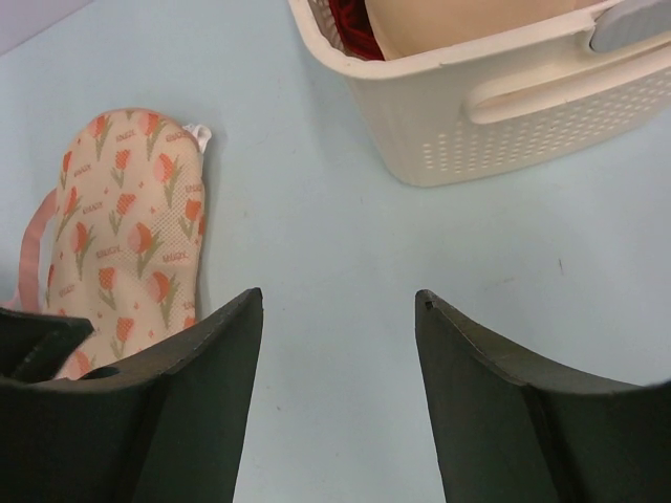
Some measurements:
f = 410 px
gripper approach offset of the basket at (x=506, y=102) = 11.8 cm
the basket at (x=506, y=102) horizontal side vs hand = right
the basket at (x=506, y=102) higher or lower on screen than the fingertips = higher
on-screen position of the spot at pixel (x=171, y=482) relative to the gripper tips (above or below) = below
